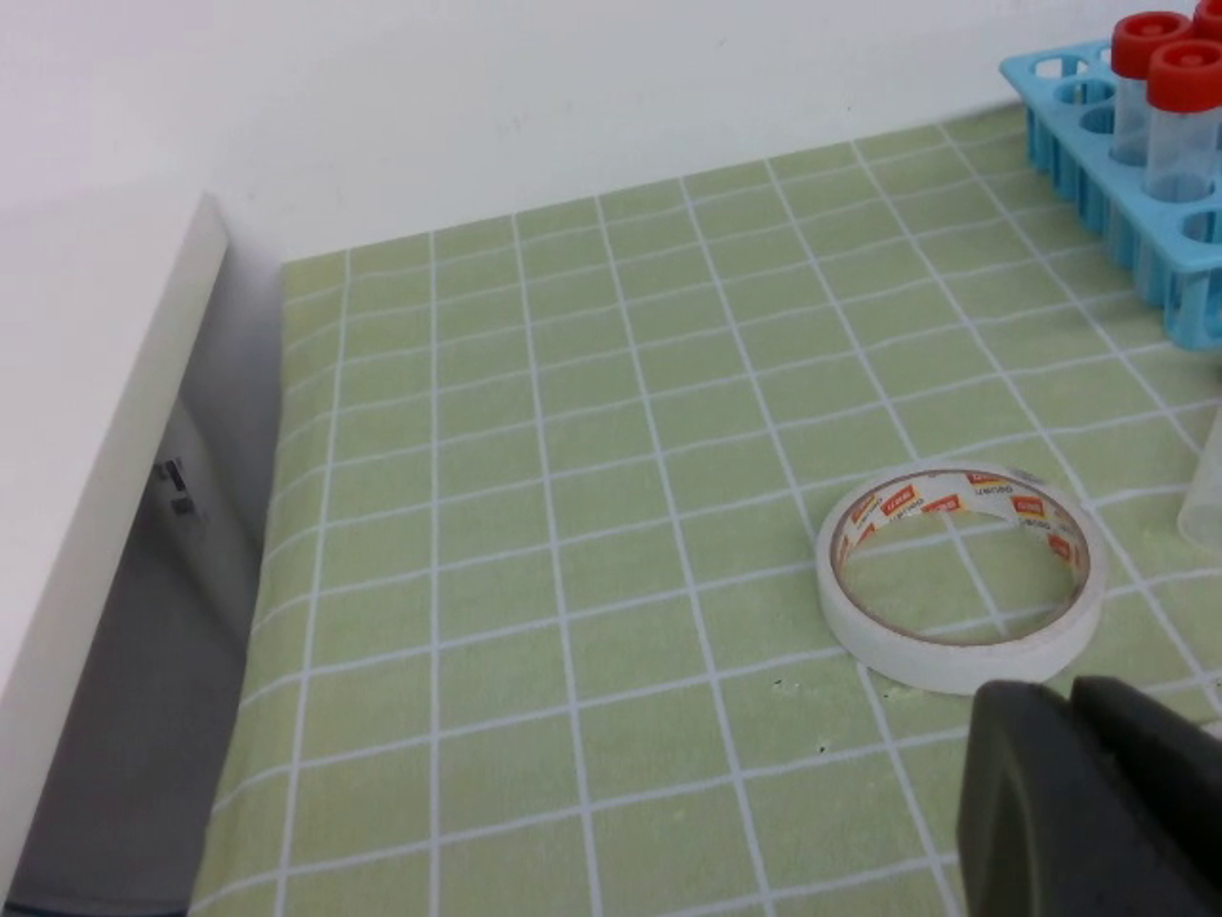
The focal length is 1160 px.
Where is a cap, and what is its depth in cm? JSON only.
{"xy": [1186, 67], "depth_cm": 46.2}
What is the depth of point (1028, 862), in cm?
8.5
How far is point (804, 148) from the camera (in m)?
0.701
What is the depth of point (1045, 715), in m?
0.103
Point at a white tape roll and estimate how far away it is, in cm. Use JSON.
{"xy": [930, 663], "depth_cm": 37.7}
